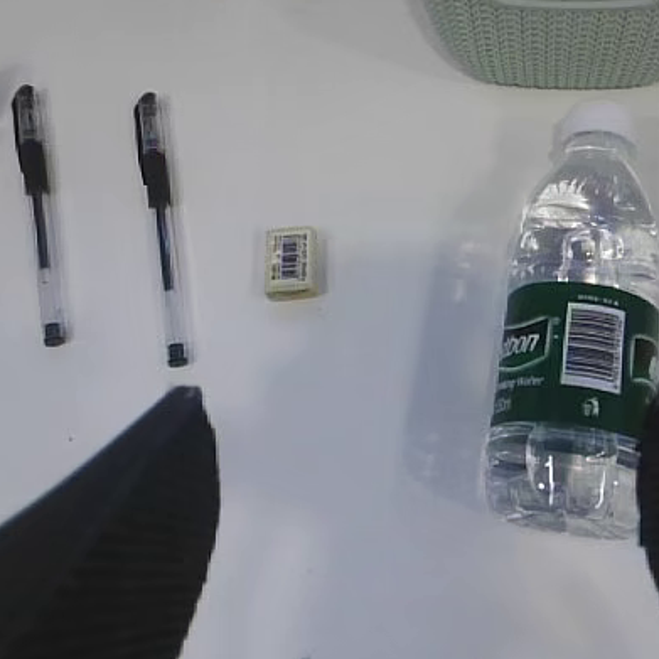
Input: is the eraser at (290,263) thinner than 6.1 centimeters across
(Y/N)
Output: Y
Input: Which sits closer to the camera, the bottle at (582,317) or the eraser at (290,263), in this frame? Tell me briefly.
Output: the bottle
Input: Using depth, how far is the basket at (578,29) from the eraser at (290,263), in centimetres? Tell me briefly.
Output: It's about 16.3 centimeters.
